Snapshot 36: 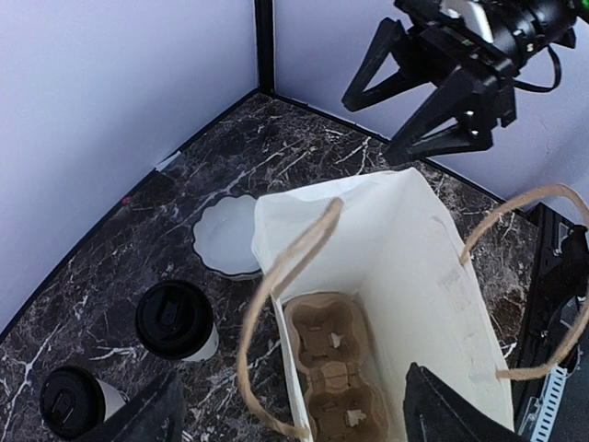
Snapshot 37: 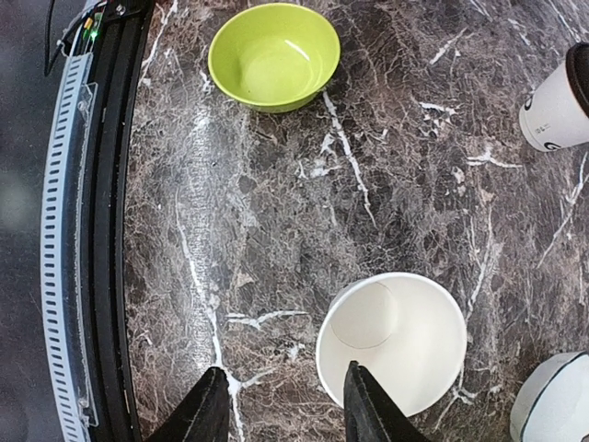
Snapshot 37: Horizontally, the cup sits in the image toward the right.
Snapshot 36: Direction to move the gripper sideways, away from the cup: right.
